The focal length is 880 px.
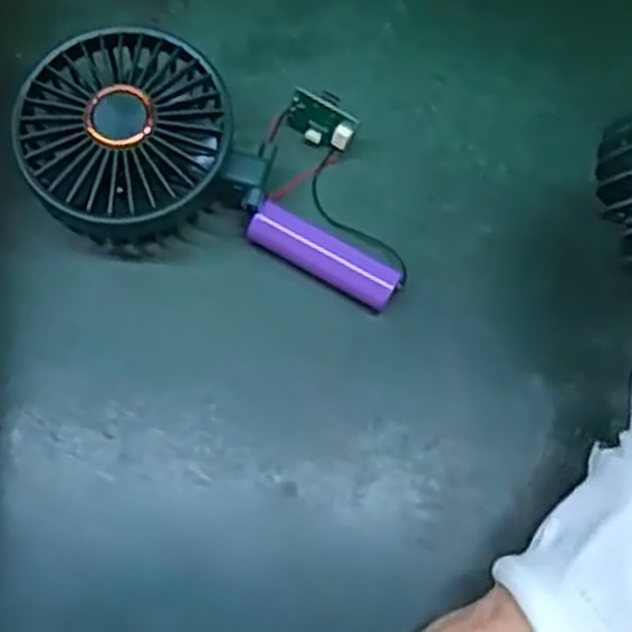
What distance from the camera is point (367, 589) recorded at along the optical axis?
34.3cm

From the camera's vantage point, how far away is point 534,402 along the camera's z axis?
1.217 ft

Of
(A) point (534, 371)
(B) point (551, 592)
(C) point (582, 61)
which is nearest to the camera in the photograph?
(B) point (551, 592)

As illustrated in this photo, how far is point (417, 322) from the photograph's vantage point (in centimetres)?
37.9

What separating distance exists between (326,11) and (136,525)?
24.9 centimetres

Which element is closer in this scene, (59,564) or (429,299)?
(59,564)

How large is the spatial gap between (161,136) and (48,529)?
16.4 centimetres

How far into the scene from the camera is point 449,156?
1.313ft

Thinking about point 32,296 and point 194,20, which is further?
point 194,20

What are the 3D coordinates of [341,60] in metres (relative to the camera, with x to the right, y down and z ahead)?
(0.011, -0.118, 0.407)

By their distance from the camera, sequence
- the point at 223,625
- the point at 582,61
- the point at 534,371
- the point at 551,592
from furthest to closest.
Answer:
the point at 582,61 → the point at 534,371 → the point at 223,625 → the point at 551,592

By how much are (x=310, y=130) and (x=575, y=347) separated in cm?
14.7

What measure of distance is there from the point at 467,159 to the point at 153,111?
14.4 centimetres

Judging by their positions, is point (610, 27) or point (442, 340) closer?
point (442, 340)

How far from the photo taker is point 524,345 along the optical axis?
0.38m

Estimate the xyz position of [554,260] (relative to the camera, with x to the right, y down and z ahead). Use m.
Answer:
(0.103, -0.024, 0.392)

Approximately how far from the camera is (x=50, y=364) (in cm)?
36.2

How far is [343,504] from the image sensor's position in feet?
1.16

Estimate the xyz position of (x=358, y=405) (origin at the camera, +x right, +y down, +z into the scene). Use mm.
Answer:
(17, 37, 366)

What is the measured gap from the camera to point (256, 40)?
40.9cm

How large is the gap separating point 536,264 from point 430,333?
0.06 metres

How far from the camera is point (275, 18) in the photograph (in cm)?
41.3

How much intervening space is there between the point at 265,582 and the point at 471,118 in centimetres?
22.2
